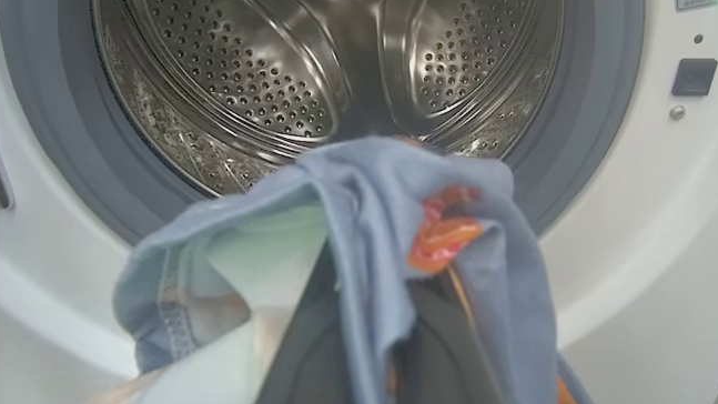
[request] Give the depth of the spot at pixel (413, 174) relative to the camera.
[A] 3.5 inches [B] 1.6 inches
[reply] A
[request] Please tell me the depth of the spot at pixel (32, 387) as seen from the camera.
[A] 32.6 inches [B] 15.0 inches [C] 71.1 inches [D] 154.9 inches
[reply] B
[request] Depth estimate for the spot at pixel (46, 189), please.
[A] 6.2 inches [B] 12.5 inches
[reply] B
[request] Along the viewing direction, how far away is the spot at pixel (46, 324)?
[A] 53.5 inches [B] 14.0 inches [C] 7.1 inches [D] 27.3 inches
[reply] B
